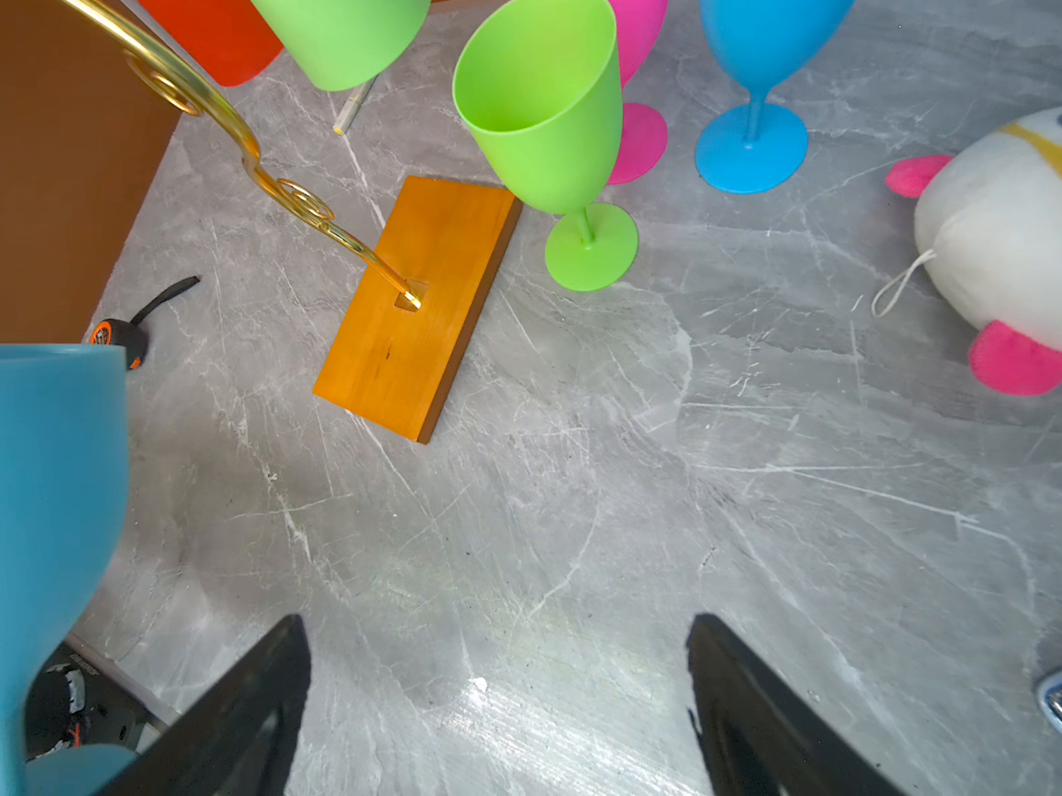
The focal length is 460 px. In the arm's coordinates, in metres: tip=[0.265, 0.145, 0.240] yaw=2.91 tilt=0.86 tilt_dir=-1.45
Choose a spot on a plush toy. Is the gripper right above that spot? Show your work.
Plush toy: pixel (1037, 215)
Where the gripper would land: (620, 571)
Offset right in the picture ≈ 0.207 m
Offset up in the picture ≈ 0.150 m
Picture right, in the arm's axes = (cos(yaw), sin(yaw)) = (cos(2.91), sin(2.91)) = (-0.973, 0.230)
Picture up, in the arm's axes = (-sin(yaw), cos(yaw)) = (-0.230, -0.973)
Move = offset right × picture right + offset up × picture up = 0.207 × (-0.973, 0.230) + 0.150 × (-0.230, -0.973) = (-0.236, -0.098) m
New position = tip + move = (0.265, 0.145) + (-0.236, -0.098) = (0.029, 0.047) m
Distance to move = √((-0.236)² + (-0.098)²) = 0.256 m
Lined up (within 0.02 m)? 0.256 ≥ 0.02, so no
